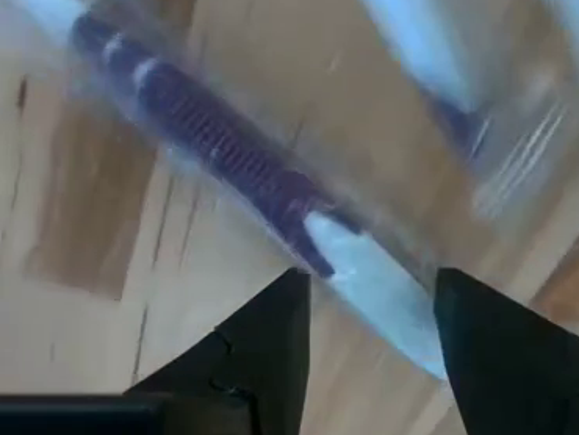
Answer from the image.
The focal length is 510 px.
Query: Work out where to send the fingers, relative to themselves, to reach the purple toothbrush seen at x=199, y=129. Use cm. A rough figure will do.
Result: Left by 3 centimetres, then up by 4 centimetres, then back by 0 centimetres.
